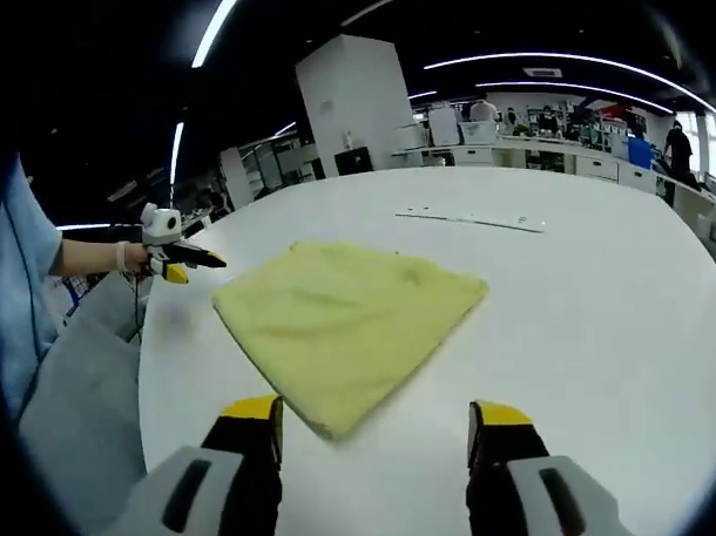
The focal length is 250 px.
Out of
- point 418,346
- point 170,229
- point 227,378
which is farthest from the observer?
point 170,229

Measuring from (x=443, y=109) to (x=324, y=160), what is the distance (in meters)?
1.624

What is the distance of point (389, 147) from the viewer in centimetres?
259.8

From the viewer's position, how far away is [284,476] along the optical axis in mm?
112

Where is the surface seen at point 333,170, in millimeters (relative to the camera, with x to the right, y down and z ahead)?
(-304, -1204, 2889)

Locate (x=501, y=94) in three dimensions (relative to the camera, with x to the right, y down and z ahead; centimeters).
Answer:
(336.9, -432.7, 416.4)

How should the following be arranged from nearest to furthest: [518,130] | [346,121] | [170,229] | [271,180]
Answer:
[170,229]
[346,121]
[518,130]
[271,180]

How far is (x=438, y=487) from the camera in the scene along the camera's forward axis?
9.0 cm

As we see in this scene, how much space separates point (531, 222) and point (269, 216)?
0.853 meters

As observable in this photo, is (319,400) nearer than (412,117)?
Yes

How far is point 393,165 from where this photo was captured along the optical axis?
2678 millimetres

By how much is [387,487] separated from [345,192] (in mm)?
876

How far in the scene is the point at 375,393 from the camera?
0.500 ft

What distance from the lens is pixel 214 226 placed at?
1.272m

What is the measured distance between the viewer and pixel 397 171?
1.070 meters

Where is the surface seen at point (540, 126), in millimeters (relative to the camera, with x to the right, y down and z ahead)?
(3341, -2770, 3141)

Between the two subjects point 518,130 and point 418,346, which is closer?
point 418,346

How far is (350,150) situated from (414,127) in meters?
0.732

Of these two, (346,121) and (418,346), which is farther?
(346,121)

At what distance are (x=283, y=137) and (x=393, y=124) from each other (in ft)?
11.624

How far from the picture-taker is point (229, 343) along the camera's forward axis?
258mm

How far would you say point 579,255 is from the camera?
0.225 metres

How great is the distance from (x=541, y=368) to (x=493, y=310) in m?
0.077
